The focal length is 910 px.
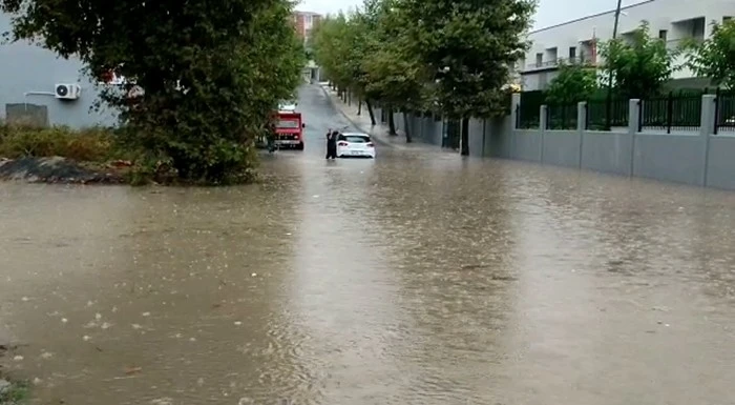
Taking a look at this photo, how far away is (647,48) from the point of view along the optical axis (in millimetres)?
34344

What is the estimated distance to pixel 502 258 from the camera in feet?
37.8

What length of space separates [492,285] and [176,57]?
14.6 meters

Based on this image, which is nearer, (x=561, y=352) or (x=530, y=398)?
(x=530, y=398)

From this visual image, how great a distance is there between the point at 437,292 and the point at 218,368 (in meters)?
3.31

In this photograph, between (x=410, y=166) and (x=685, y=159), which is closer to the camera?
(x=685, y=159)

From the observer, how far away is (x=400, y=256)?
1161 centimetres

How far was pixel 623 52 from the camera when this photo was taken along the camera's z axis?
3416cm

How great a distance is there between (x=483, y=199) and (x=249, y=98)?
7.04 metres

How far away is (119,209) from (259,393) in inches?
472

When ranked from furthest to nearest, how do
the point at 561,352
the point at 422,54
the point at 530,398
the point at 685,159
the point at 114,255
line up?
the point at 422,54 > the point at 685,159 > the point at 114,255 > the point at 561,352 > the point at 530,398

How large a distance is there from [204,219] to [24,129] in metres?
16.7

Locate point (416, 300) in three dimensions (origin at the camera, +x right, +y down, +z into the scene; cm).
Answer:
(48, 95, 885)

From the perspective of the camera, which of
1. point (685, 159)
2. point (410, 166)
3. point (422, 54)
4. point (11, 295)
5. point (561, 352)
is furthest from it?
point (422, 54)

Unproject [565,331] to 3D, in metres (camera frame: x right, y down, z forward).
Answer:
(1.65, 1.08, 7.60)

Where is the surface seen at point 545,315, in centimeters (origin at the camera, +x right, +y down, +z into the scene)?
(161, 101, 821)

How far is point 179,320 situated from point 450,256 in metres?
4.63

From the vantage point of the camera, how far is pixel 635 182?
26469mm

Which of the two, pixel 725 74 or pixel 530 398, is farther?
pixel 725 74

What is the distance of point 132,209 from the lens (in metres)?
17.2

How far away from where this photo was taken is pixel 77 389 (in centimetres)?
592

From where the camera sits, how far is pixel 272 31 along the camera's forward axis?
32344mm

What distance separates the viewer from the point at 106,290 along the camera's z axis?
9188mm
